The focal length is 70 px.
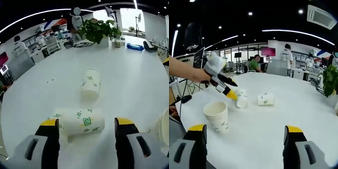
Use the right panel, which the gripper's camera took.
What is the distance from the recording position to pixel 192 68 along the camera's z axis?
0.211m

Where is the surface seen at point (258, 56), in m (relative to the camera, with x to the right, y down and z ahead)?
(0.192, -1.023, 2.614)

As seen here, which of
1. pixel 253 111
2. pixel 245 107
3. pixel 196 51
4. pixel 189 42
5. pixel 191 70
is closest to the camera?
pixel 191 70

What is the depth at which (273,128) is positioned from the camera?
234 millimetres

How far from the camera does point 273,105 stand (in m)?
0.377

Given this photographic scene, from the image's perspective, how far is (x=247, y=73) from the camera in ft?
3.801

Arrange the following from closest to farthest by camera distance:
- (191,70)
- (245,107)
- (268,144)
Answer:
1. (268,144)
2. (191,70)
3. (245,107)

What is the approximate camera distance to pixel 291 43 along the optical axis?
4056mm

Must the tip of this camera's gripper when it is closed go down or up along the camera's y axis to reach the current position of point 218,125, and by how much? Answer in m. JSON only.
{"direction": "down", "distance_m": 0.054}

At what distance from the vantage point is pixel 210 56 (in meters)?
0.210

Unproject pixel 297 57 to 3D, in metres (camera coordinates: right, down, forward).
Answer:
(2.987, -1.844, 4.049)

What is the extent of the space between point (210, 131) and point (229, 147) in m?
0.095

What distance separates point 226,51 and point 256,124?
5.919 metres

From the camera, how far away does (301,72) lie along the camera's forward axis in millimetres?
2344

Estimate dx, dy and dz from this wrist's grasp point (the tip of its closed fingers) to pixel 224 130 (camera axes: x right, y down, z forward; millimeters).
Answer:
(-90, 83, 69)

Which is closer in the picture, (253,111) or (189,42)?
(253,111)

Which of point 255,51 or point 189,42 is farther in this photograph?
point 255,51

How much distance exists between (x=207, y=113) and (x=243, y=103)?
0.188 meters

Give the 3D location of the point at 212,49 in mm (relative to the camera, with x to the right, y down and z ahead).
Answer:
(-3256, -2963, 4882)

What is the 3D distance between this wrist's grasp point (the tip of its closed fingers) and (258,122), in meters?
0.162

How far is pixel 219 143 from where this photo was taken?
0.517ft

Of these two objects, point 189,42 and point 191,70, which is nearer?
point 191,70

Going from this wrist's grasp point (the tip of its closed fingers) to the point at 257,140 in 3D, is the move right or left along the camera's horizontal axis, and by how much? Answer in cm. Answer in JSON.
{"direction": "right", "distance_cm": 2.1}

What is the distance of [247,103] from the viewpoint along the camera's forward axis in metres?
0.385

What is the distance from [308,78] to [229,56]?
526.7cm

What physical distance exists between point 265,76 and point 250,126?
2.633 ft

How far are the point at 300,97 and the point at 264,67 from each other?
4.078 meters
